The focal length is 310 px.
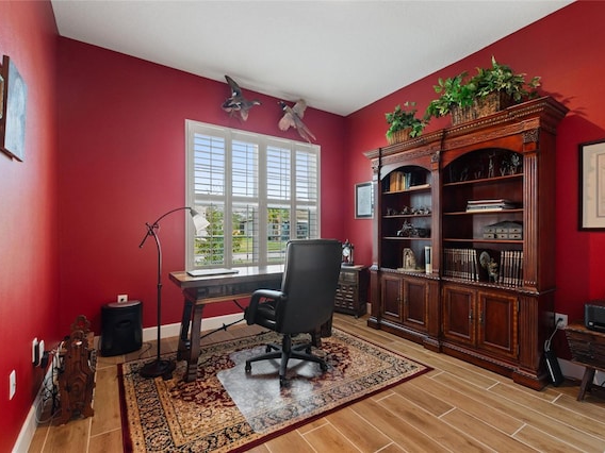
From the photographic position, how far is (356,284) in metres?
4.18

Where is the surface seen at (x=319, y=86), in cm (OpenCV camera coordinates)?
(22, -182, 395)

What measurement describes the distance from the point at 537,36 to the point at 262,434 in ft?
12.6

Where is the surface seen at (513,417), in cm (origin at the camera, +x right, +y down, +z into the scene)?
(137, 123, 194)

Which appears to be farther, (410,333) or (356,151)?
(356,151)

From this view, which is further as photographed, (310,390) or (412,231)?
(412,231)

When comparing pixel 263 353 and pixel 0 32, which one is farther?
pixel 263 353

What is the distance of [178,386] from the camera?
237 cm

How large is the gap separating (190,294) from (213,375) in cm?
70

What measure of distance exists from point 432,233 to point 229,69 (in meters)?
2.91

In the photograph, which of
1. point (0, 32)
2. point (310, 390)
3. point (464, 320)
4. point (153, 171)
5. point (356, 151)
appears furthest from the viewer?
point (356, 151)

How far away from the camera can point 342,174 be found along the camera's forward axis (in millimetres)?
4936

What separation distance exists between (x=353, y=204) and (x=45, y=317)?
3806 millimetres

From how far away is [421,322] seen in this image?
3191 millimetres

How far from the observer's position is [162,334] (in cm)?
341

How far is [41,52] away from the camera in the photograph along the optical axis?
227cm

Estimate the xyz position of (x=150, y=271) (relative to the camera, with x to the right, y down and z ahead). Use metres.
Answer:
(-1.65, 0.49, 3.37)

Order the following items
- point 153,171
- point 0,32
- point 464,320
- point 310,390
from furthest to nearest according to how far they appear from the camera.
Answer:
point 153,171 → point 464,320 → point 310,390 → point 0,32

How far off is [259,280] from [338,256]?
72 centimetres

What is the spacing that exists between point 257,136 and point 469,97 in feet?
8.22

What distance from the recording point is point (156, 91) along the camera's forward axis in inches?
135

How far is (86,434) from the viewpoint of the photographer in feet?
6.04

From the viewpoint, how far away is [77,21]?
2762mm
